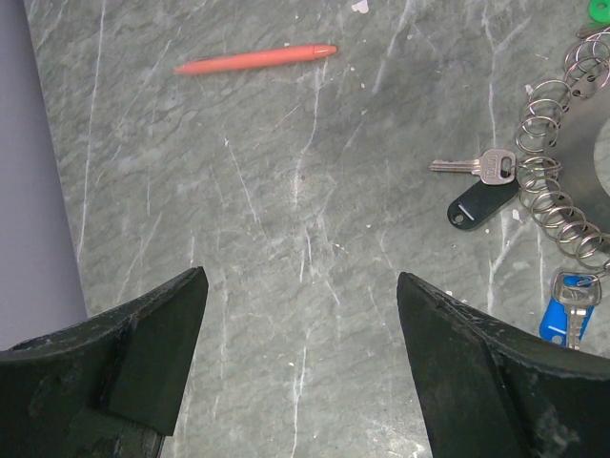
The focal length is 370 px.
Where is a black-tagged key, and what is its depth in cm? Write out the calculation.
Pixel: (481, 200)
Endpoints: (471, 187), (493, 213)
Span in the image = √((493 - 471)² + (213 - 187)²) = 34 px
Real span ≈ 2.2 cm
Distance = focal length × real span / span in the image = 370 × 2.2 / 34 = 23.9 cm
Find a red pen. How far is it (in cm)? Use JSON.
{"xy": [289, 54], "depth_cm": 28.9}
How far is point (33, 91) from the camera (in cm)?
40.6
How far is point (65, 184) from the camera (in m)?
0.367
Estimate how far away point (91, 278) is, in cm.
35.1
